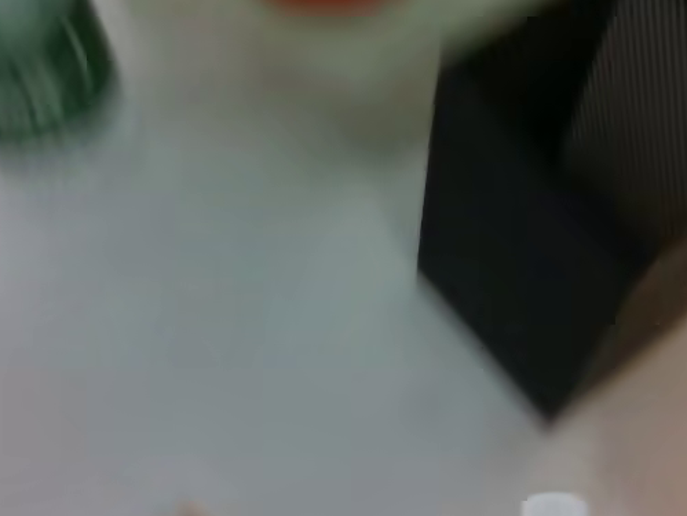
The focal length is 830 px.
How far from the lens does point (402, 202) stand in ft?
1.00

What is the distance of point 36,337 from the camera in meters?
0.29

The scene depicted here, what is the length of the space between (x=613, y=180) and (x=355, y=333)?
3.99 inches

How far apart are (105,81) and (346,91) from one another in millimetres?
90

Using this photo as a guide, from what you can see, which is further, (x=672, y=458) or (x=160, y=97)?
(x=160, y=97)

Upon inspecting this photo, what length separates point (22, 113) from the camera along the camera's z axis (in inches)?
11.38

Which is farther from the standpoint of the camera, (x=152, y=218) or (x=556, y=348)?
(x=152, y=218)

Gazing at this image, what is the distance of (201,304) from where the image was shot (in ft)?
0.95

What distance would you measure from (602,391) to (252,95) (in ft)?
0.56

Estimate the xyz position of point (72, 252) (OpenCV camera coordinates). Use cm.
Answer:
(-9.6, -0.2, 29.9)

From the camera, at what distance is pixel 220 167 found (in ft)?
1.02

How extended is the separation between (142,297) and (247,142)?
7.1 centimetres

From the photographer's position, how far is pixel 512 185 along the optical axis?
0.21 metres

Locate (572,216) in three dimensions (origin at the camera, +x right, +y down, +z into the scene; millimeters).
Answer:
(54, -10, 196)

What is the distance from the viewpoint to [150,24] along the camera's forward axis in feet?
1.11

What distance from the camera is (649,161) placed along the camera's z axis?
0.26 metres

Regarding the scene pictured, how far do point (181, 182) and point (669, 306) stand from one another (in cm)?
17.4

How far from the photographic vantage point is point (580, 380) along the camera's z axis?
0.24m

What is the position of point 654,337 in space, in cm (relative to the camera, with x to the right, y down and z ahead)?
(10.2, 2.6, 27.3)

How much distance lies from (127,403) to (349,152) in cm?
12.1
